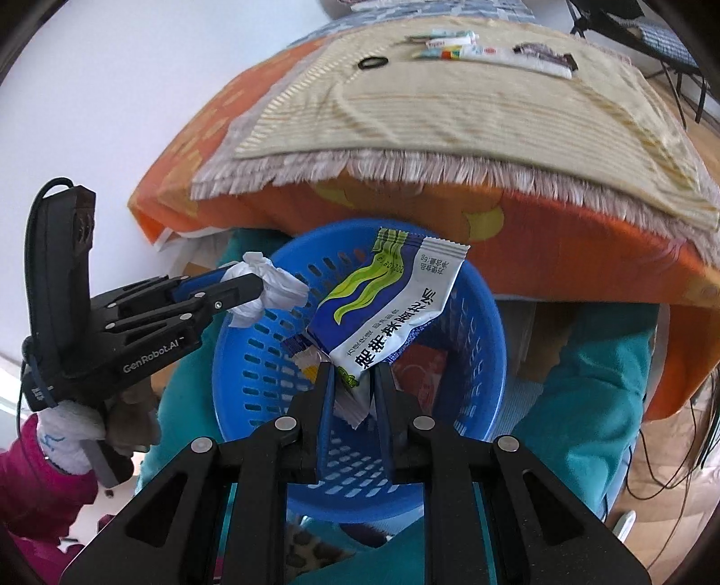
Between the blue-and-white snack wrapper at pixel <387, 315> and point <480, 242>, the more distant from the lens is point <480, 242>.
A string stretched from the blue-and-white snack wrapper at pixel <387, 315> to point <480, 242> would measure 13.0 centimeters.
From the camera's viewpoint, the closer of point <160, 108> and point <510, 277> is point <510, 277>.
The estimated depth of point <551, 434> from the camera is 17.2 centimeters.
